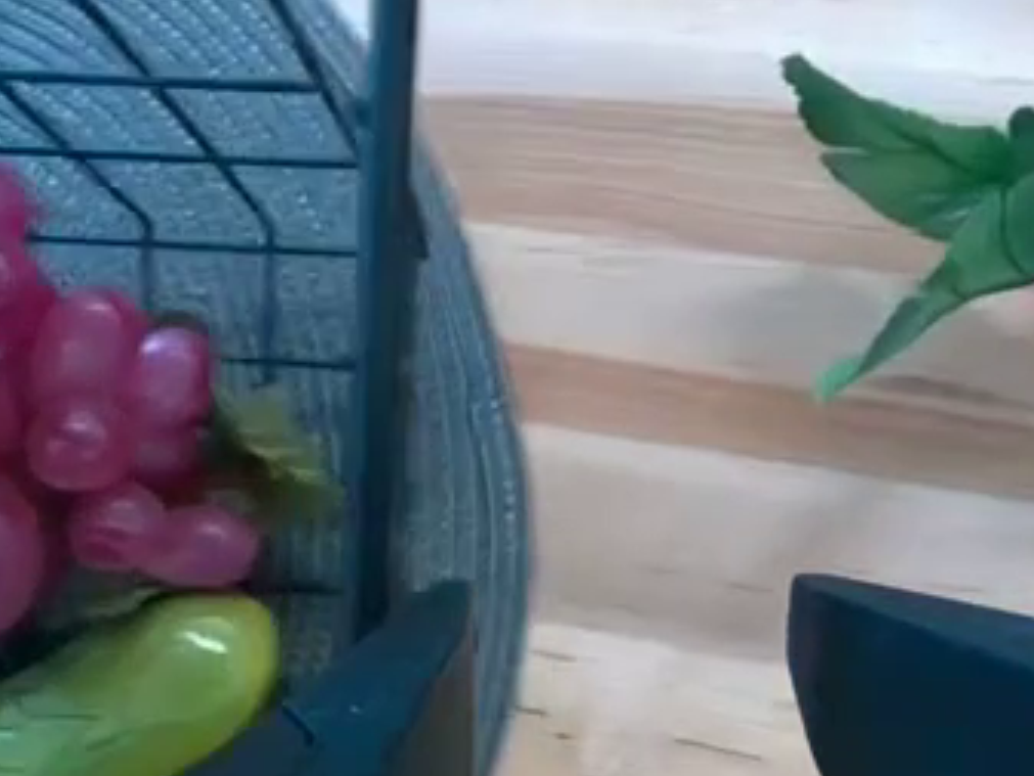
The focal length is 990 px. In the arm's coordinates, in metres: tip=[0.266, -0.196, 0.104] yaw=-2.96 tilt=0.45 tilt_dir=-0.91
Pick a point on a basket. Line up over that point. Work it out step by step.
Basket: at (81, 32)
Where the gripper would land: (705, 546)
Gap right in the image ≈ -0.155 m
Gap up in the image ≈ 0.129 m
Image right, in the arm's axes = (cos(yaw), sin(yaw)) = (cos(-2.96), sin(-2.96)) = (-0.984, -0.181)
Image up, in the arm's axes = (-sin(yaw), cos(yaw)) = (0.181, -0.984)
Move = gap right · image right + gap up · image up = -0.155 · (-0.984, -0.181) + 0.129 · (0.181, -0.984) = (0.176, -0.099) m
Target = tip + move = (0.266, -0.196) + (0.176, -0.099) = (0.442, -0.295) m
Distance to move = √(0.176² + (-0.099)²) = 0.202 m
Lined up to begin with (within 0.02 m)? 0.202 ≥ 0.02, so no
